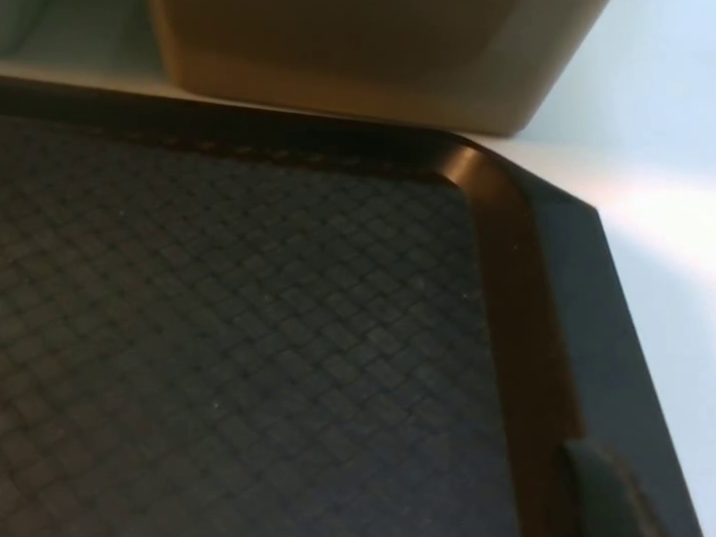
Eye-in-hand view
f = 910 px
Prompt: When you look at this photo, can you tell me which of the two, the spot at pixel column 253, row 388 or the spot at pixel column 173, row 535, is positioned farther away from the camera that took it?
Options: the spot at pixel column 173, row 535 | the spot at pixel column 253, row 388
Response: the spot at pixel column 253, row 388

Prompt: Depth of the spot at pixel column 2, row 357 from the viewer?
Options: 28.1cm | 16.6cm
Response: 28.1cm

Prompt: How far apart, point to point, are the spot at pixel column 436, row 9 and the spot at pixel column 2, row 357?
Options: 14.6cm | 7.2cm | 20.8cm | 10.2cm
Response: 20.8cm

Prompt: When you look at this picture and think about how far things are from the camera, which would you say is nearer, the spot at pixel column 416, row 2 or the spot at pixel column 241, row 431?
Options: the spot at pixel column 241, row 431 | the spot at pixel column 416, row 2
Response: the spot at pixel column 241, row 431

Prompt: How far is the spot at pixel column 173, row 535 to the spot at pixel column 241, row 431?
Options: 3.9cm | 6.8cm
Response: 3.9cm

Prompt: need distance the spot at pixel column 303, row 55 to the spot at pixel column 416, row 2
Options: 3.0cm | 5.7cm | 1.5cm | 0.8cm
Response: 5.7cm

